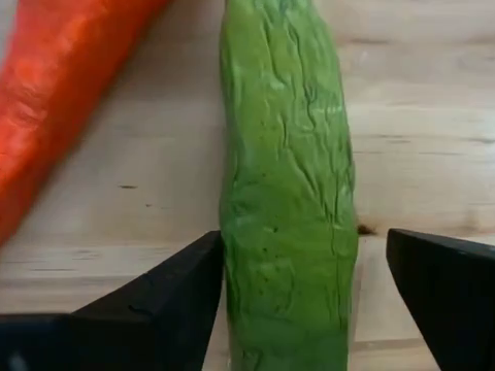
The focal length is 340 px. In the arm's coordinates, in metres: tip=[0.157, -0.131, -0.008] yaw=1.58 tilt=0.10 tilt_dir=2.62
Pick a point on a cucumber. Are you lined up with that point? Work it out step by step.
Cucumber: at (291, 186)
Where the gripper would land: (309, 243)
Error right in the picture ≈ -0.008 m
Error up in the picture ≈ 0.024 m
Picture right, in the arm's axes = (cos(yaw), sin(yaw)) = (cos(1.58), sin(1.58)) = (-0.009, 1.000)
Picture up, in the arm's axes = (-sin(yaw), cos(yaw)) = (-1.000, -0.009)
Move = error right × picture right + error up × picture up = -0.008 × (-0.009, 1.000) + 0.024 × (-1.000, -0.009) = (-0.024, -0.008) m
Goal = tip + move = (0.157, -0.131) + (-0.024, -0.008) = (0.133, -0.139) m
Distance to move = √((-0.024)² + (-0.008)²) = 0.025 m
Lined up (within 0.02 m)? 0.025 ≥ 0.02, so no
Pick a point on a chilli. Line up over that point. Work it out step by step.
Chilli: at (33, 155)
Where the gripper would land: (309, 243)
Error right in the picture ≈ -0.076 m
Error up in the picture ≈ 0.032 m
Picture right, in the arm's axes = (cos(yaw), sin(yaw)) = (cos(1.58), sin(1.58)) = (-0.009, 1.000)
Picture up, in the arm's axes = (-sin(yaw), cos(yaw)) = (-1.000, -0.009)
Move = error right × picture right + error up × picture up = -0.076 × (-0.009, 1.000) + 0.032 × (-1.000, -0.009) = (-0.031, -0.076) m
Goal = tip + move = (0.157, -0.131) + (-0.031, -0.076) = (0.126, -0.207) m
Distance to move = √((-0.031)² + (-0.076)²) = 0.082 m
Already lined up (within 0.02 m)? 0.082 ≥ 0.02, so no
